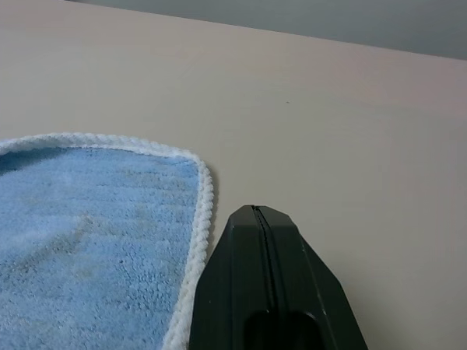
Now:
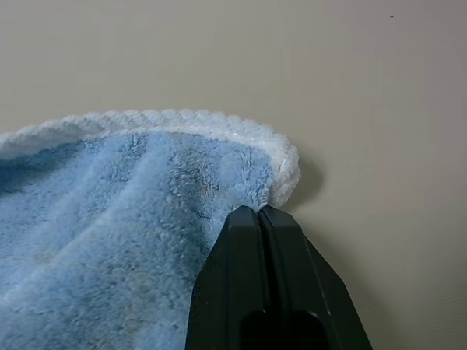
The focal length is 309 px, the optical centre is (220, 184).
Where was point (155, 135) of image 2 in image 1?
[104, 151]
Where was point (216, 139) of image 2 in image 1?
[141, 155]
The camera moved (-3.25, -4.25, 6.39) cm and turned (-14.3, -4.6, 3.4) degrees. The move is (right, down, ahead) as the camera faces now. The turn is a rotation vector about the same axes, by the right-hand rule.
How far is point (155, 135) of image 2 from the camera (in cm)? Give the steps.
Same point in image 1: (104, 151)
Lens distortion: small
Without the rotation = (104, 151) rotated by (14.3, 4.6, -3.4) degrees = (122, 78)
Shift in y = 78 - 135 = -57 px
Pixels from centre = 78 - 184 = -106 px
Depth = (focal length * move down - pixels from centre * move ahead) / shift = (309 * (-4.25) - (-106) * 6.39) / (-57) = (-1313.25 - (-677.34)) / (-57) = -635.91 / (-57) = 11.2 cm
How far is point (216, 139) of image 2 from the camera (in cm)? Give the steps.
Same point in image 1: (141, 155)
Lens distortion: small
Without the rotation = (141, 155) rotated by (14.3, 4.6, -3.4) degrees = (160, 79)
Shift in y = 79 - 139 = -60 px
Pixels from centre = 79 - 184 = -105 px
Depth = (focal length * move down - pixels from centre * move ahead) / shift = (309 * (-4.25) - (-105) * 6.39) / (-60) = (-1313.25 - (-670.95)) / (-60) = -642.3 / (-60) = 10.7 cm
